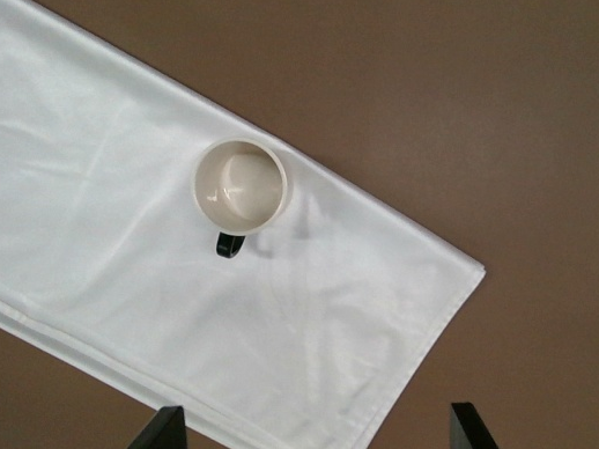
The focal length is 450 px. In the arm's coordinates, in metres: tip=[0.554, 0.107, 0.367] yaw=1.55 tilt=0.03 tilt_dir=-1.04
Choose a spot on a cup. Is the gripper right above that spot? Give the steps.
Cup: pixel (242, 188)
Going straight down, the gripper lands at: (344, 257)
Offset right in the image ≈ -0.116 m
Offset up in the image ≈ 0.082 m
Image right, in the arm's axes = (cos(yaw), sin(yaw)) = (cos(1.55), sin(1.55)) = (0.021, 1.000)
Image up, in the arm's axes = (-sin(yaw), cos(yaw)) = (-1.000, 0.021)
Move = offset right × image right + offset up × image up = -0.116 × (0.021, 1.000) + 0.082 × (-1.000, 0.021) = (-0.084, -0.114) m
Target = tip + move = (0.554, 0.107) + (-0.084, -0.114) = (0.470, -0.007) m
Distance to move = √((-0.084)² + (-0.114)²) = 0.142 m
Lined up (within 0.02 m)? 0.142 ≥ 0.02, so no
